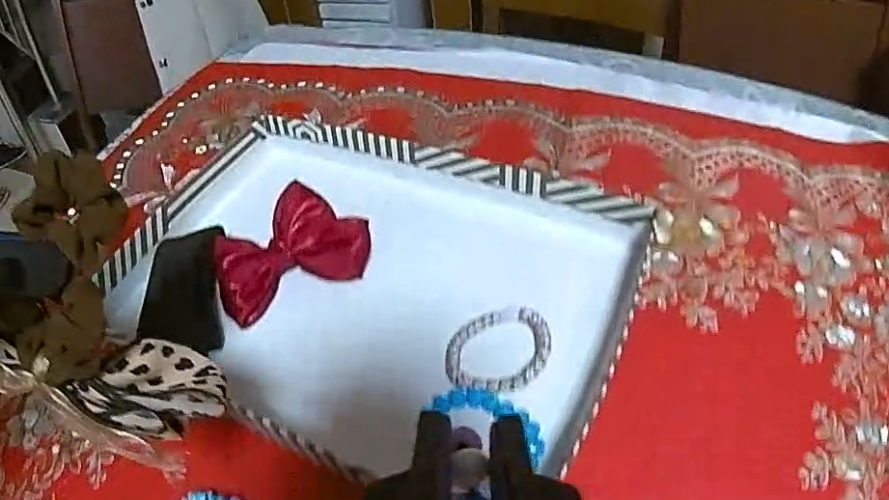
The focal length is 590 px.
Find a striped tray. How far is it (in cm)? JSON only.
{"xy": [339, 369], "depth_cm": 33.9}
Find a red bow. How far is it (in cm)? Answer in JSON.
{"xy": [318, 242], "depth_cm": 38.1}
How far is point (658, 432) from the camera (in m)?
0.301
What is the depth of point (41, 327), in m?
0.176
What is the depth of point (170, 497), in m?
0.287
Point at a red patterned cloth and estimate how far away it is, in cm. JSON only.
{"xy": [832, 400], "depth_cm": 30.1}
